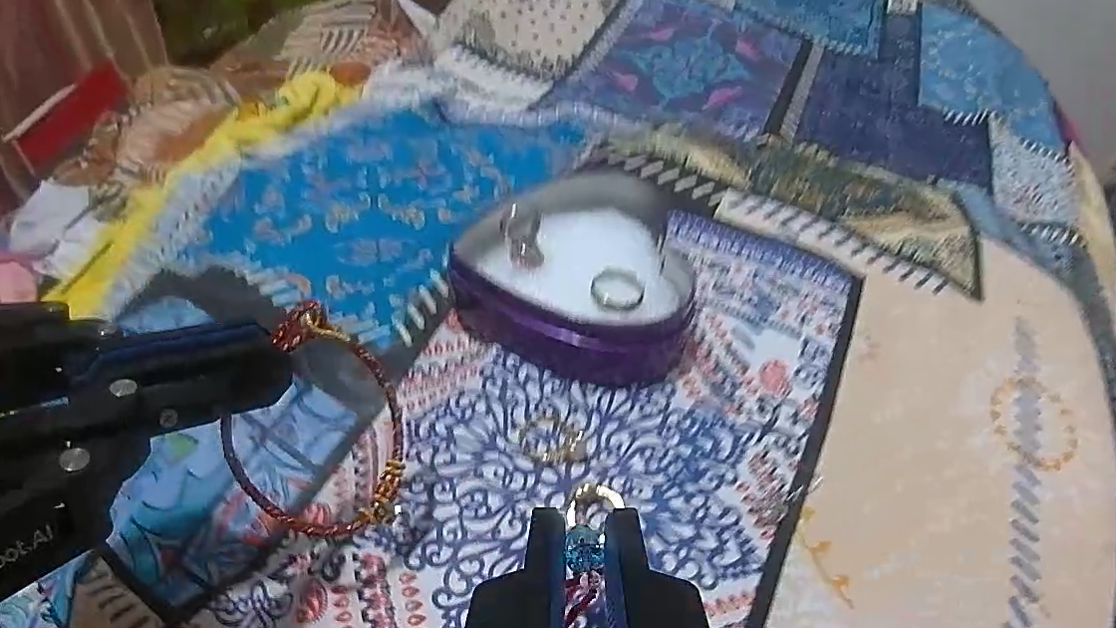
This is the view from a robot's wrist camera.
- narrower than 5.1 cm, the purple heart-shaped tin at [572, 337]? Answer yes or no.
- no
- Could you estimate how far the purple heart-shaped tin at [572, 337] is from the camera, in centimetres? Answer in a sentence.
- The purple heart-shaped tin at [572, 337] is at a depth of 23.0 cm.
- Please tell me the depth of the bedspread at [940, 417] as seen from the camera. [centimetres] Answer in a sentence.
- Seen from the camera, the bedspread at [940, 417] lies at a depth of 23.8 cm.
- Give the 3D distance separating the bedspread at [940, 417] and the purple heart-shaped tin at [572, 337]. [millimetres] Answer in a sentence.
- The direct distance between the bedspread at [940, 417] and the purple heart-shaped tin at [572, 337] works out to 167 mm.
